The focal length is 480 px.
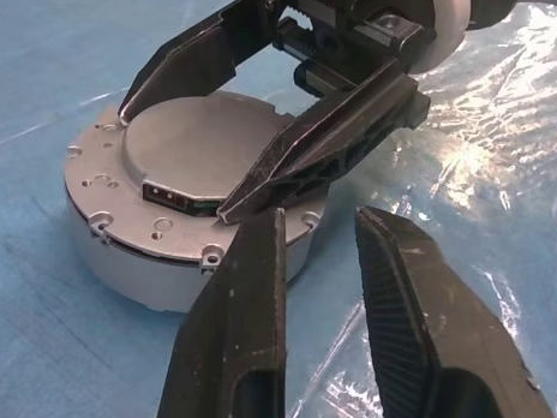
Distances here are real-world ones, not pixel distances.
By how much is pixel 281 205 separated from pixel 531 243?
5.02 inches

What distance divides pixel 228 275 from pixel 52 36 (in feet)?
0.934

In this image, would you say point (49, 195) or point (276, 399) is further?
point (49, 195)

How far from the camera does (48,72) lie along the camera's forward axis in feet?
0.857

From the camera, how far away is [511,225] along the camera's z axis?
217mm

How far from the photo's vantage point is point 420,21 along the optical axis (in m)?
0.165

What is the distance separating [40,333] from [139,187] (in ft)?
0.197

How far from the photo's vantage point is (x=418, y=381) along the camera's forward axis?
0.216 ft

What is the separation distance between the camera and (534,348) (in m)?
0.174

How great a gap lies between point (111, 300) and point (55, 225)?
44mm

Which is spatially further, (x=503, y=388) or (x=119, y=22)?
(x=119, y=22)

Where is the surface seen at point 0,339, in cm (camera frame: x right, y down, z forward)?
(-9.1, 4.3, 15.3)

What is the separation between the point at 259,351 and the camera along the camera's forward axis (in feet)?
0.203

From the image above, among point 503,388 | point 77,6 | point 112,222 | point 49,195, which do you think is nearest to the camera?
point 503,388

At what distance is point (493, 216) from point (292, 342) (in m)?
0.117

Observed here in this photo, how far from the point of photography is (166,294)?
146 mm

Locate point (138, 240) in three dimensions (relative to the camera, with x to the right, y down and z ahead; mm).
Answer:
(-40, 9, 134)

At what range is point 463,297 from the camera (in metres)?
0.072

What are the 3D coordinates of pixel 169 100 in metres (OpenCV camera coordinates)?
(-0.040, -0.040, 0.172)

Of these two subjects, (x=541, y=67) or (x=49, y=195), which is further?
(x=541, y=67)

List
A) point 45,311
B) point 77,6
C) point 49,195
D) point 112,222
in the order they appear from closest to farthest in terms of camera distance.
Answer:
1. point 112,222
2. point 45,311
3. point 49,195
4. point 77,6

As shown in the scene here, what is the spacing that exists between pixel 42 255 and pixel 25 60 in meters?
0.152

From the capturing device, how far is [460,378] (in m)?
0.062
